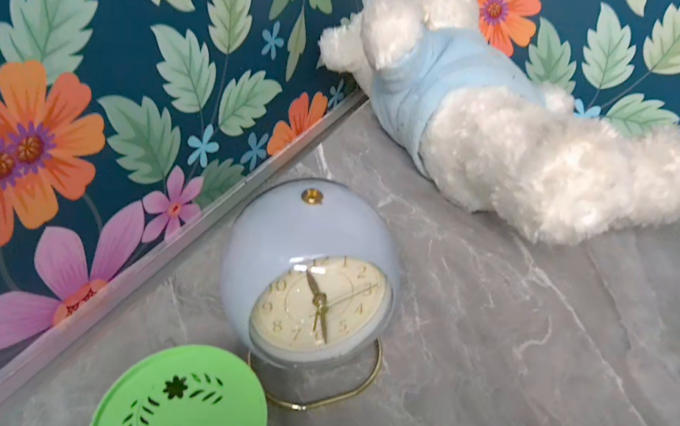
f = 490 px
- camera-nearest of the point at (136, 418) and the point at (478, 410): the point at (136, 418)
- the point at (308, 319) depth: 9.6 inches
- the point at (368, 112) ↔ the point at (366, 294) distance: 10.0 inches
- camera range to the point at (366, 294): 9.6 inches
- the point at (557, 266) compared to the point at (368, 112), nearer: the point at (557, 266)
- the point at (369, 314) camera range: 9.8 inches
